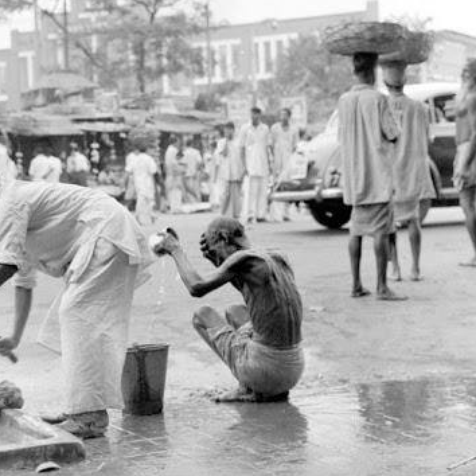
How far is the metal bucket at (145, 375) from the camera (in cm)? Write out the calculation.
Opposite edges: (147, 343), (141, 416)
Physical size ≈ 34.9 cm
Apparent size = √((147 − 141)² + (416 − 343)²) = 73 px
Focal length ≈ 1230 px
Distance = focal length × physical size ÷ apparent size = 1230 × 34.9 ÷ 73 = 588.0 cm
